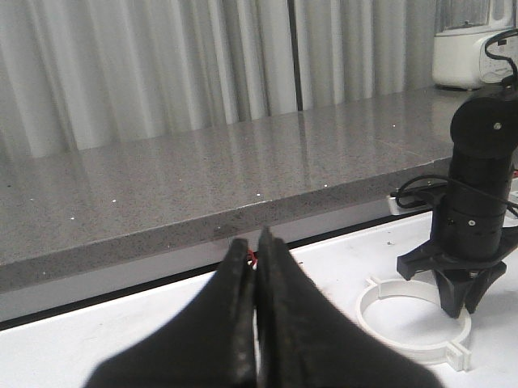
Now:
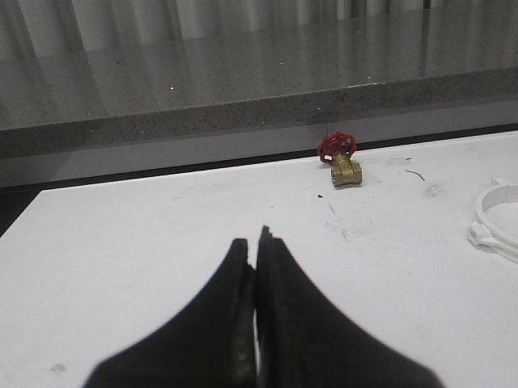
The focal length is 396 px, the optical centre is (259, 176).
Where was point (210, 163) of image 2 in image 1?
[118, 291]
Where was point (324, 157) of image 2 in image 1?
hidden
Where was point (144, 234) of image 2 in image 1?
out of view
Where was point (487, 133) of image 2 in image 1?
[360, 230]
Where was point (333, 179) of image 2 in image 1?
hidden
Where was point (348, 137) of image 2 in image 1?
hidden
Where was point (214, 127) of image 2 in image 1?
[120, 257]
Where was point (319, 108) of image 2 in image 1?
[219, 227]
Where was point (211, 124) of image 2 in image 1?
[117, 254]
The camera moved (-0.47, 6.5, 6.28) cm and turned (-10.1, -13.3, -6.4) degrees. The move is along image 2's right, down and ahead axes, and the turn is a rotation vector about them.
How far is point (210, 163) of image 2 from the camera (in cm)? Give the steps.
Same point in image 1: (118, 291)
Lens distortion: small
Without the rotation = (118, 291) rotated by (10.1, 13.3, 6.4) degrees = (211, 204)
Shift in y = 204 − 163 = 41 px
Pixels from centre = 204 − 176 = 28 px
Depth = (focal length × move down − pixels from centre × move ahead) ÷ shift = (396 × 6.5 − 28 × 6.28) ÷ 41 = (2574 − 175.84) ÷ 41 = 2398.16 ÷ 41 = 58.5 cm
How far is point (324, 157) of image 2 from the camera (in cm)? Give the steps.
Same point in image 1: hidden, so can't triangulate
Depth ≈ 53.8 cm
